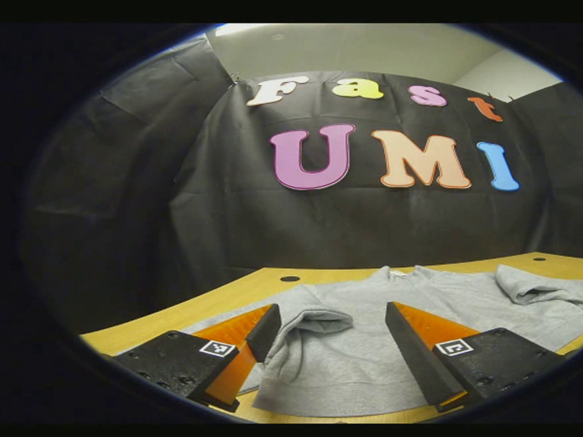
Q1. Is the spot at column 496, row 240 in front of the wooden table seen at column 224, row 299, as seen from the camera?
[A] Yes [B] No
A1. B

Q2. If I'm looking through this camera, how far away is the spot at column 339, row 353?
[A] 78 mm [B] 38 mm [C] 159 mm
A2. C

Q3. Let me know the depth of the grey sweatshirt seen at column 375, row 354.
[A] 148 mm [B] 425 mm [C] 251 mm
A3. A

Q4. how much deeper in the frame is the spot at column 216, row 330 than the spot at column 199, row 348
[A] 16 mm [B] 29 mm
A4. B

Q5. How far does the camera sit from the spot at column 413, row 282?
[A] 228 mm [B] 374 mm [C] 139 mm [D] 615 mm
A5. B

Q6. Tell me the distance from the camera to the spot at column 370, row 182.
[A] 143 mm [B] 298 mm [C] 621 mm [D] 1295 mm
A6. C

Q7. Tell me if the spot at column 341, row 162 is nearer to the camera than 1000 mm.
[A] Yes [B] No
A7. A

